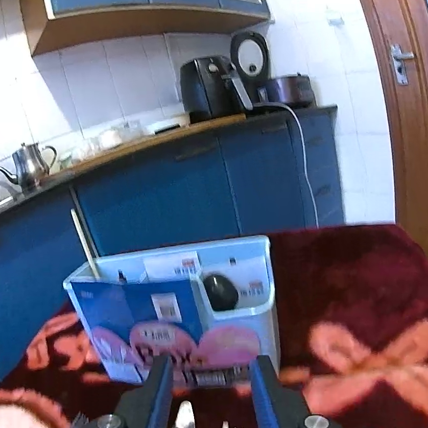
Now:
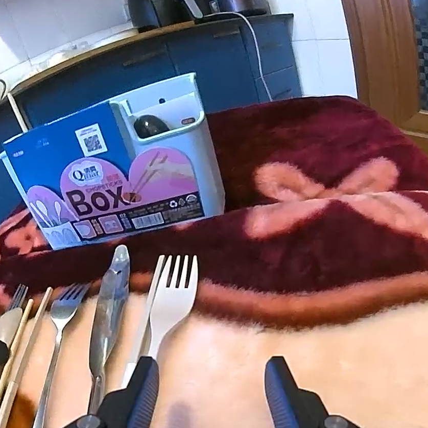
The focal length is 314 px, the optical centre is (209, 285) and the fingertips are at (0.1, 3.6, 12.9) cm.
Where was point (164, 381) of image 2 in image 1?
out of view
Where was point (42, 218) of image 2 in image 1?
[104, 353]
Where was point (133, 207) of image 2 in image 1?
[199, 368]
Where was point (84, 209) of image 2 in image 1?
[150, 360]
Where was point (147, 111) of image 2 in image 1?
[217, 267]
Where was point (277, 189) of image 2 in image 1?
[329, 352]
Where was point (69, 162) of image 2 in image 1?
[142, 320]
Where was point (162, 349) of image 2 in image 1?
out of view
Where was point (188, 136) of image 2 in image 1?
[260, 316]
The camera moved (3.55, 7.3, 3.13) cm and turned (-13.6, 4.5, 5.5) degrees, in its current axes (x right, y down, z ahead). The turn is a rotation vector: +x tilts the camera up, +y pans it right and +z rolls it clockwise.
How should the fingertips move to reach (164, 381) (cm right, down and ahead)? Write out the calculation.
Match in image 1: out of view, so can't triangulate
Depth by eye ≈ 15.5 cm
Right of the camera ≈ -2.3 cm
Down from the camera ≈ 4.9 cm
Offset = (right, down, depth) - fingertips = (-2.3, 4.9, 15.5) - (0.1, 3.6, 12.9) = (-2.4, 1.3, 2.6) cm
Between the fingers? no
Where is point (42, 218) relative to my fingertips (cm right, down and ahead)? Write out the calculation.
Match in image 1: (104, 353)
Lens distortion: too large to triangulate
Depth by eye ≈ 26.8 cm
Right of the camera ≈ -16.2 cm
Down from the camera ≈ -6.4 cm
Offset = (right, down, depth) - fingertips = (-16.2, -6.4, 26.8) - (0.1, 3.6, 12.9) = (-16.3, -10.0, 13.9) cm
Between the fingers? no
